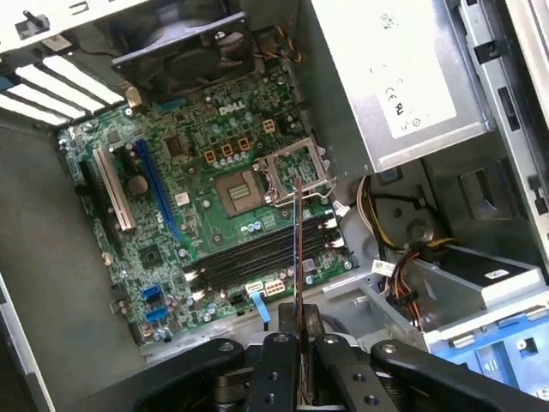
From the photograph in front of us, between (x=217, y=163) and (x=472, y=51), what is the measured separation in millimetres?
231

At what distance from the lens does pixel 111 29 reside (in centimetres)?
20.7

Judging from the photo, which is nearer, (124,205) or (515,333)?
(515,333)

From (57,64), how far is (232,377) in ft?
0.838

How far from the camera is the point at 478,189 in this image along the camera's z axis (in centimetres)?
21.4

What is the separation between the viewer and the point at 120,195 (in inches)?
13.36

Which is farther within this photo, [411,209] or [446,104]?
[411,209]

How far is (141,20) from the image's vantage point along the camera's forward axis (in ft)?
0.675

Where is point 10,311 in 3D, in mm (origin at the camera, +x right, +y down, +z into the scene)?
(-157, 60, 199)

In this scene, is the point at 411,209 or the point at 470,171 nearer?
the point at 470,171

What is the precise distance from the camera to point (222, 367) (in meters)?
0.099

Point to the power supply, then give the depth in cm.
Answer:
[403, 76], 20.8 cm

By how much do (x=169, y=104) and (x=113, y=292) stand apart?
0.659 feet

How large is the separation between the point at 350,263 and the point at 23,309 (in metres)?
0.282

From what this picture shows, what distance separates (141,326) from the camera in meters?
0.354

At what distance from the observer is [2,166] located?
10.53 inches

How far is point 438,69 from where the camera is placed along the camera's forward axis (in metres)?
0.208

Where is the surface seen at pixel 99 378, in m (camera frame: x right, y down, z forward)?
(-0.151, 0.144, 0.287)
